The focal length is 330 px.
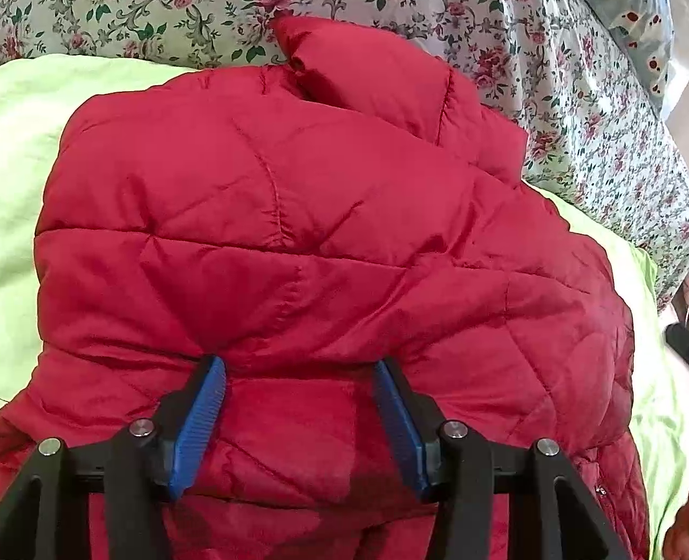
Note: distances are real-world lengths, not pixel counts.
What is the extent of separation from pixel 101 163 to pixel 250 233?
0.211 feet

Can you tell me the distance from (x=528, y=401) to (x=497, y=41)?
0.318 m

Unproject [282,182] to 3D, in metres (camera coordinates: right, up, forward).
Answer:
(-0.020, 0.033, 0.107)

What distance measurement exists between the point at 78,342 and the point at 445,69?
0.989 feet

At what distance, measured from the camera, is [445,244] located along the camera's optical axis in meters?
0.126

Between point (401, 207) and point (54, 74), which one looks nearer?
point (401, 207)

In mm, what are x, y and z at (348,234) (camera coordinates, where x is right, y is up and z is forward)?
(2, 15, 111)

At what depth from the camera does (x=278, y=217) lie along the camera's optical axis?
4.11 inches

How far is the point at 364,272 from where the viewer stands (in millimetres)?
112

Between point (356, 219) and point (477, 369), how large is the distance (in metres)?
0.075

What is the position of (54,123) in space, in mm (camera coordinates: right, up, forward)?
(-195, 111, 144)

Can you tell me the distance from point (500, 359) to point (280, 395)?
8.9 centimetres

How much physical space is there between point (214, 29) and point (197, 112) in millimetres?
173

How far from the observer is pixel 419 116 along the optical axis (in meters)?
0.217

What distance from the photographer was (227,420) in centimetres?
10.1

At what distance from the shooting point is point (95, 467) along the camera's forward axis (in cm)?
5.4

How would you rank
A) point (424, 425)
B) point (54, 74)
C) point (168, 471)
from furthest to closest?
point (54, 74), point (424, 425), point (168, 471)

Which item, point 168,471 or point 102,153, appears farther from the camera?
point 102,153

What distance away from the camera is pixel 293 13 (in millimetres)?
208

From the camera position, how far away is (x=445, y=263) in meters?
0.125

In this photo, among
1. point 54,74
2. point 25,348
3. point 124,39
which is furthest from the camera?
point 124,39

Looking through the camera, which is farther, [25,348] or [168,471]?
[25,348]

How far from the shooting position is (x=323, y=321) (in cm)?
11.0
